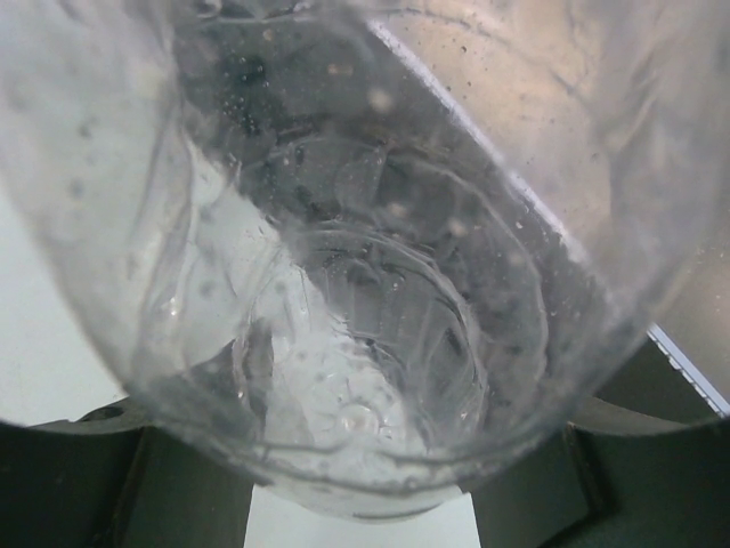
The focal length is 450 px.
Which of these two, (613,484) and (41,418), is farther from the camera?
(41,418)

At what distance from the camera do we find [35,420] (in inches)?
10.11

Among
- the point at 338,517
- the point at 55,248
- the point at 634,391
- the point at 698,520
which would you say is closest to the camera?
the point at 698,520

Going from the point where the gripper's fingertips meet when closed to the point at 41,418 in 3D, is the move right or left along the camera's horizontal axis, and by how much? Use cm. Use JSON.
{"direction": "left", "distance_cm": 19.2}

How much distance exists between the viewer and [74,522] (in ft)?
0.173

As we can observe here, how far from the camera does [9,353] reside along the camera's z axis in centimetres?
26.7

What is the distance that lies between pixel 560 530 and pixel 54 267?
332mm

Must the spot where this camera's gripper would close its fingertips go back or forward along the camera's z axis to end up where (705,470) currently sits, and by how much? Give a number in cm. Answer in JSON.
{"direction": "back", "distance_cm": 10.7}

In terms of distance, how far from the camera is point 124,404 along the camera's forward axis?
0.081 m

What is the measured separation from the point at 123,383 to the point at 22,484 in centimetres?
25.9

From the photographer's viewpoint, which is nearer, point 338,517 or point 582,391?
point 338,517

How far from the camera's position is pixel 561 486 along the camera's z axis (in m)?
0.065

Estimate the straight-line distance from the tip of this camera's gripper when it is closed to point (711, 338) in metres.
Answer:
0.275

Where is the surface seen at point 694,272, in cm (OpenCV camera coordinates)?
(22.8, 0.2, 30.7)

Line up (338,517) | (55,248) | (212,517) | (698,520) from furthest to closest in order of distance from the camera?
(55,248)
(338,517)
(212,517)
(698,520)

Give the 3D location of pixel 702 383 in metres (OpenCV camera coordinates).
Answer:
(0.217, 0.074, 0.285)

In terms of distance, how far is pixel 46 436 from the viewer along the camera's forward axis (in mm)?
44

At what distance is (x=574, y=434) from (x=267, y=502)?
0.240 metres

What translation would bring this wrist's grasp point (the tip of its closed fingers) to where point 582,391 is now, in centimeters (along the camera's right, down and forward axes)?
(13.9, 6.1, 13.4)

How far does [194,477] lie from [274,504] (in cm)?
20.1

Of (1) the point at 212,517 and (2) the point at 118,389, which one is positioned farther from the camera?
(2) the point at 118,389

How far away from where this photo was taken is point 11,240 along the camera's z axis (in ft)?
0.941

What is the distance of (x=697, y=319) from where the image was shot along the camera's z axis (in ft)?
0.976

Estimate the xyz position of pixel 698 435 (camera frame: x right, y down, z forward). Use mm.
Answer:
(30, 15, 40)

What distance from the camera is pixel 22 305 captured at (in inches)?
10.85

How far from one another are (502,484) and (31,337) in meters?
0.297

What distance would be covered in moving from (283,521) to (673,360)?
26.8 cm
